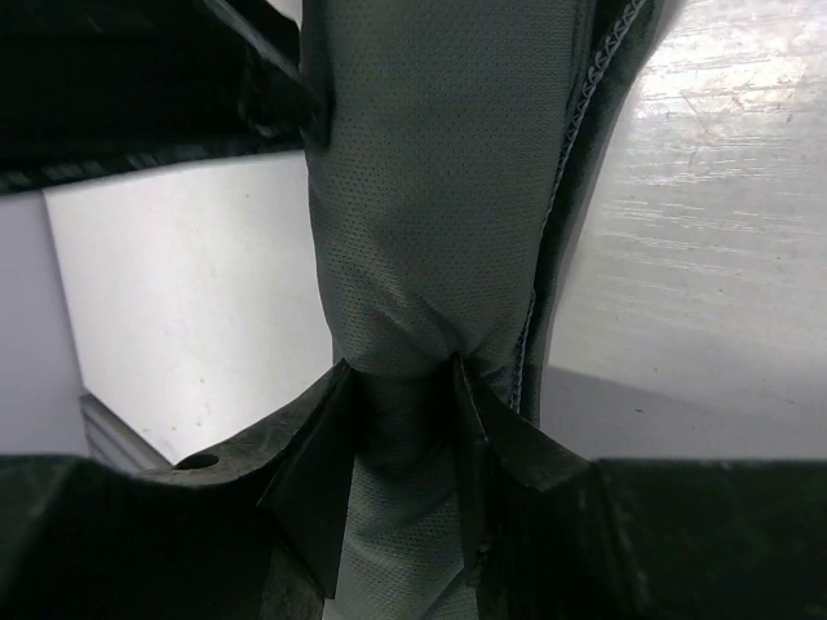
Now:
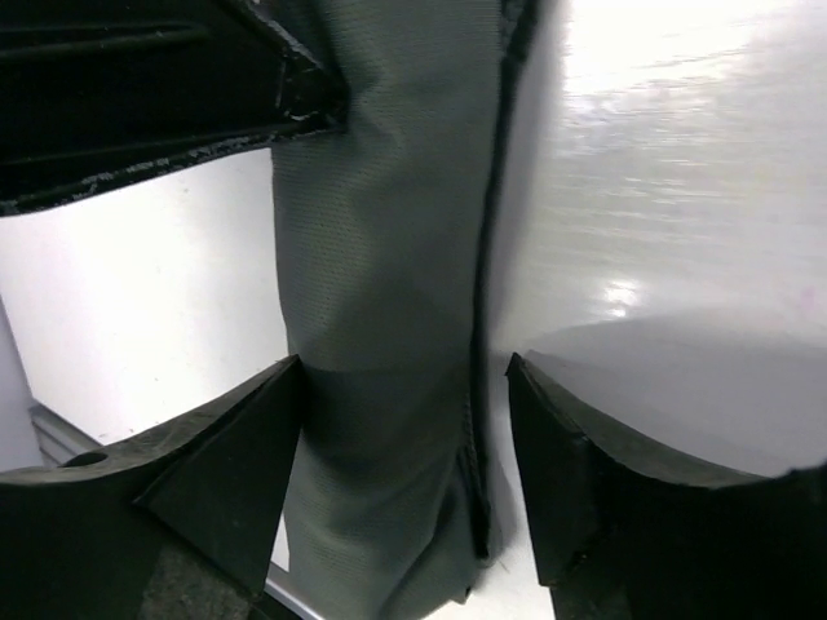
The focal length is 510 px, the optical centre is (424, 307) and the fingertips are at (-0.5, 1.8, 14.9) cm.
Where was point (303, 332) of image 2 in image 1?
[346, 334]
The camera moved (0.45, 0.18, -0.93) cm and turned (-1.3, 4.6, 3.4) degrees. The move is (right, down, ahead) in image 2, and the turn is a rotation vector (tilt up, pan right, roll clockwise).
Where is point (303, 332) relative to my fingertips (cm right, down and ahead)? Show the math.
In image 1: (346, 334)
Lens distortion: small
With the camera's turn undone = (346, 334) rotated by (1.3, -4.6, -3.4) degrees = (305, 329)
Disparity in y = 329 − 332 = -3 px, too small to triangulate
Depth ≈ 13.8 cm
Right of the camera = (x − centre x) × depth / focal length = (303 − 424) × 13.8 / 510 = -3.3 cm
Down from the camera = (y − centre y) × depth / focal length = (332 − 307) × 13.8 / 510 = 0.7 cm
From the fingertips = (right, down, depth) − fingertips = (-3.3, 0.7, 13.8) − (-0.5, 1.8, 14.9) = (-2.8, -1.1, -1.1) cm
Between the fingers? maybe
